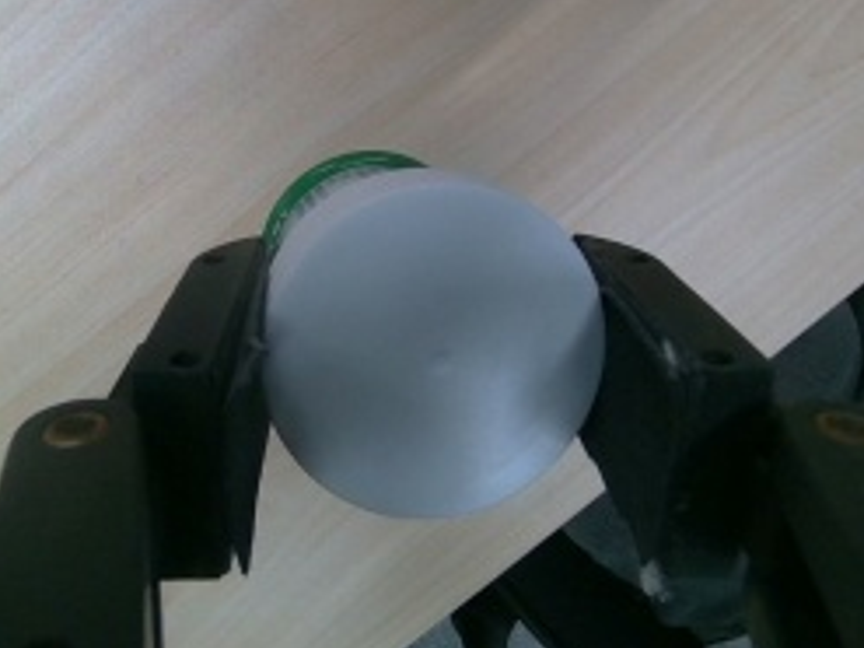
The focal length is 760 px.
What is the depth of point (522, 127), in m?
0.219
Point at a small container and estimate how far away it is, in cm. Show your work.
Position in the image: (432, 309)
Opposite edges: (429, 517), (438, 174)
Size in pixels = √((438 − 429)² + (517 − 174)²) = 343 px
True size ≈ 4.0 cm
Distance from the camera = focal length × true size / size in pixels = 760 × 4.0 / 343 = 8.9 cm
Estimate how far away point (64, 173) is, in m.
0.201
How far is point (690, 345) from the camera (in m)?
0.076
